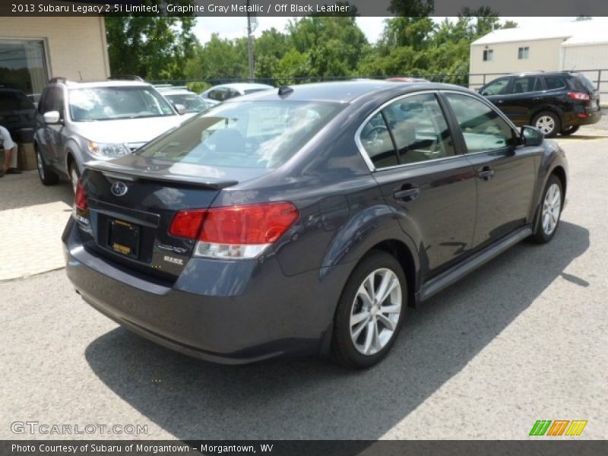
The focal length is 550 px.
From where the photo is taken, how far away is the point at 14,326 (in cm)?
406

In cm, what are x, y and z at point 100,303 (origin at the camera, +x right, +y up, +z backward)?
(-118, -44, -320)

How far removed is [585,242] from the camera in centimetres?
568

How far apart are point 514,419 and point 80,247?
2.67m

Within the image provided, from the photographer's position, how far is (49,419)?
2.90 meters

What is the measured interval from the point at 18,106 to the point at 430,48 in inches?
2162

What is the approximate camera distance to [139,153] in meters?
3.81

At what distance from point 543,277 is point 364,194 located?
243 cm

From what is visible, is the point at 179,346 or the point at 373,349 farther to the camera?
the point at 373,349

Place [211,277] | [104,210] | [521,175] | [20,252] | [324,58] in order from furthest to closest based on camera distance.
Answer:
[324,58], [20,252], [521,175], [104,210], [211,277]

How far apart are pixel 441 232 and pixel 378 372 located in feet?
3.55

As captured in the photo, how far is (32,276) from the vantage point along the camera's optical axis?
515cm

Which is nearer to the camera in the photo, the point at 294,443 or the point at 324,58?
the point at 294,443

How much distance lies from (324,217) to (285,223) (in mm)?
257

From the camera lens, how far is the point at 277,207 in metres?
2.72

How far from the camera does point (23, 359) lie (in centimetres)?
355

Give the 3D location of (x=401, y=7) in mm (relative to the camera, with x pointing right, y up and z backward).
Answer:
(10527, 23797, -59500)

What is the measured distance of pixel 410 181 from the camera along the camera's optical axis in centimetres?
349

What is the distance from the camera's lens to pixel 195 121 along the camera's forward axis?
405cm

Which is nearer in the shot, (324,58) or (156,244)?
(156,244)

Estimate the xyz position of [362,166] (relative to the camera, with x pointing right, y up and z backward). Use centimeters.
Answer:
(34, 36, -323)

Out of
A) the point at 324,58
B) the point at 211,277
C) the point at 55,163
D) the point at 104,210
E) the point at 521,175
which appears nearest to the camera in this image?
the point at 211,277

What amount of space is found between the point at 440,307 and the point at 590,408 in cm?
143
